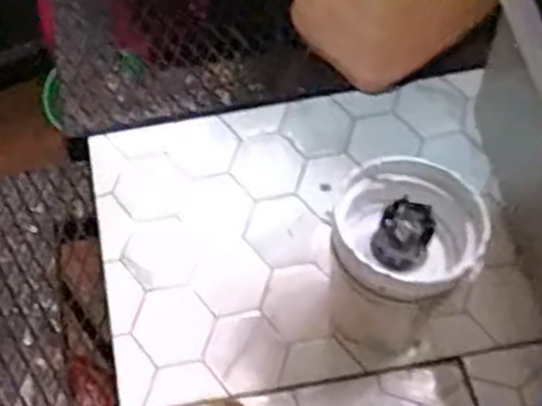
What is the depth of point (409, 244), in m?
0.493
